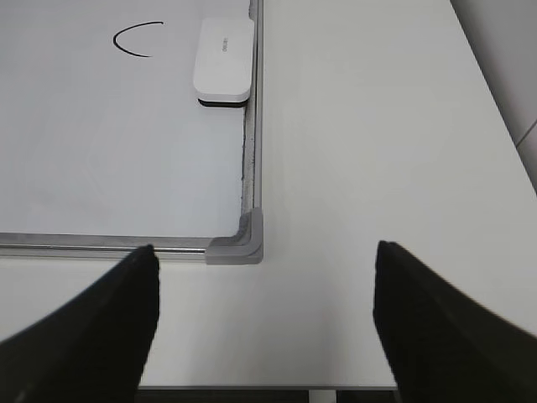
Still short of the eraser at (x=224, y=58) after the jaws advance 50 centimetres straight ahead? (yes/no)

No.

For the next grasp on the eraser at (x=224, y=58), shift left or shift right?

Left.

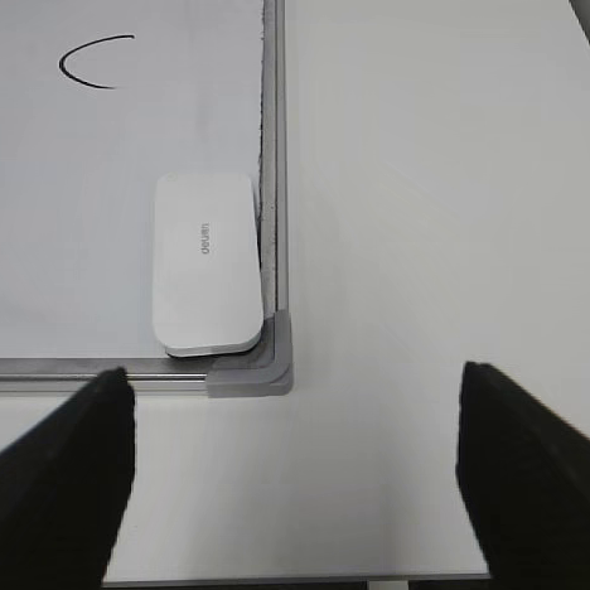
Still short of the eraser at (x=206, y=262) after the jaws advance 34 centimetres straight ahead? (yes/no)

No.

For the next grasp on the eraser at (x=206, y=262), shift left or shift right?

Left.

